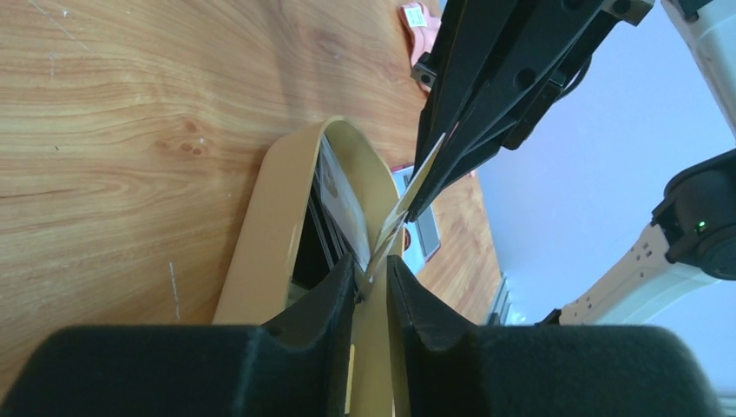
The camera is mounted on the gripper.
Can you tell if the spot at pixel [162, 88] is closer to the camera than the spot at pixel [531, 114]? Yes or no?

yes

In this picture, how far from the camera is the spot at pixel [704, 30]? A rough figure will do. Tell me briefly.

Approximately 22 centimetres.

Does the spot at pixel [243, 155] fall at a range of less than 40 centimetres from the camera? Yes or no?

yes

